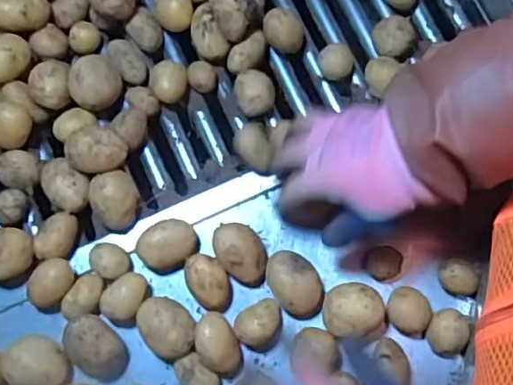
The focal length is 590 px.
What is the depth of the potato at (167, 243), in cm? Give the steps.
Endpoints: (141, 261), (192, 226)
Physical size ~ 5.6 cm
Apparent size = sqrt((192 - 141)**2 + (261 - 226)**2) = 62 px
Distance from the camera = focal length * physical size / apparent size = 590 * 5.6 / 62 = 53.3 cm
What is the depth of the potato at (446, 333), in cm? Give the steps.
Endpoints: (448, 308), (448, 357)
Physical size ~ 4.3 cm
Apparent size = 357 - 308 = 49 px
Distance from the camera = focal length * physical size / apparent size = 590 * 4.3 / 49 = 51.8 cm
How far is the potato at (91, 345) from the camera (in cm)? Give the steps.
Endpoints: (68, 322), (121, 375)
Physical size ~ 6.5 cm
Apparent size = sqrt((121 - 68)**2 + (375 - 322)**2) = 75 px
Distance from the camera = focal length * physical size / apparent size = 590 * 6.5 / 75 = 51.1 cm
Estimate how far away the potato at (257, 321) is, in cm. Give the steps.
Endpoints: (262, 299), (262, 351)
Physical size ~ 4.6 cm
Apparent size = 351 - 299 = 52 px
Distance from the camera = focal length * physical size / apparent size = 590 * 4.6 / 52 = 52.2 cm
